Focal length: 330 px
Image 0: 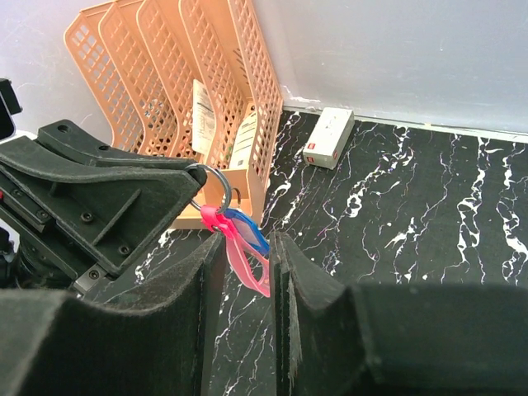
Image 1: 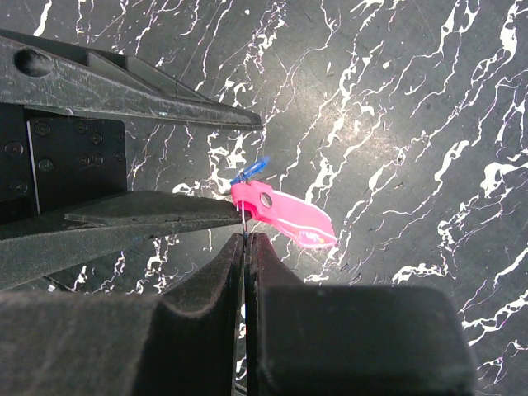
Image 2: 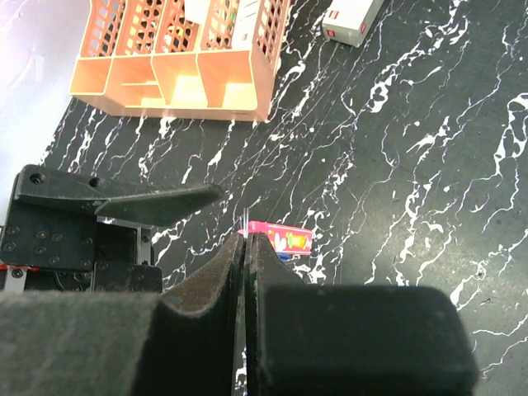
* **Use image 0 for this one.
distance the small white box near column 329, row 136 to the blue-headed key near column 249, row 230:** 16.6 inches.
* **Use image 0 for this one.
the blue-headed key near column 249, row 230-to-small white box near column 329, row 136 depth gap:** 15.0 inches.
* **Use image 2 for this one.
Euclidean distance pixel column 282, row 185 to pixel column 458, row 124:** 9.2 inches.
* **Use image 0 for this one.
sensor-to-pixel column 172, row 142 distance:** 28.8 inches.
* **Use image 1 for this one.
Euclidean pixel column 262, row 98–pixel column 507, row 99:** 10.2 inches.
